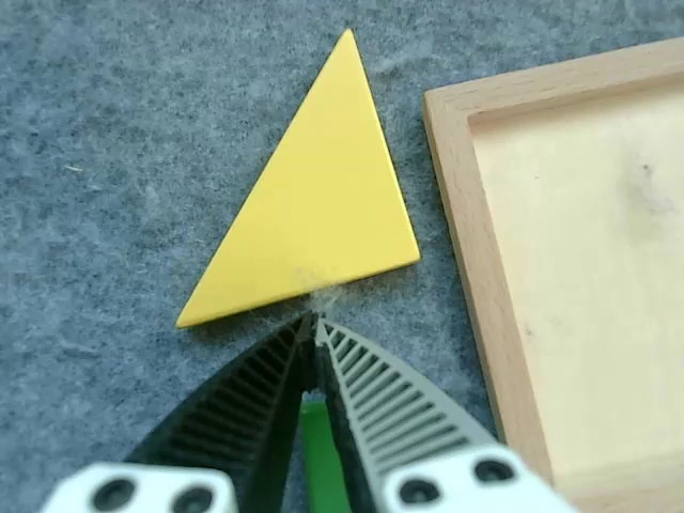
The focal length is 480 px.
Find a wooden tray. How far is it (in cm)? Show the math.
Location: (459, 213)
Edge pixels: (554, 64), (554, 483)
Span in pixels = 483 - 64 = 419 px
Actual span ≈ 11.0 cm
Depth = focal length · actual span / span in pixels = 480 · 11.0 / 419 = 12.6 cm
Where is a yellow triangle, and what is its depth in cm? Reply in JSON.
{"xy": [310, 204], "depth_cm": 12.9}
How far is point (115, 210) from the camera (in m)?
0.140
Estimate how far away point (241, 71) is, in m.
0.142
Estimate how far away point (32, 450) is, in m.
0.134
